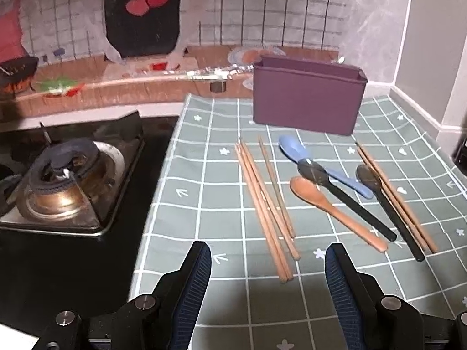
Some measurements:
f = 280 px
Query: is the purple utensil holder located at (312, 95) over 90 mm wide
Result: Yes
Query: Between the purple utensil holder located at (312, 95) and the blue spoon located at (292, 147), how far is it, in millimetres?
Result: 101
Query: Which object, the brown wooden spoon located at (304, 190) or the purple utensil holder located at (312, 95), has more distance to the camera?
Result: purple utensil holder
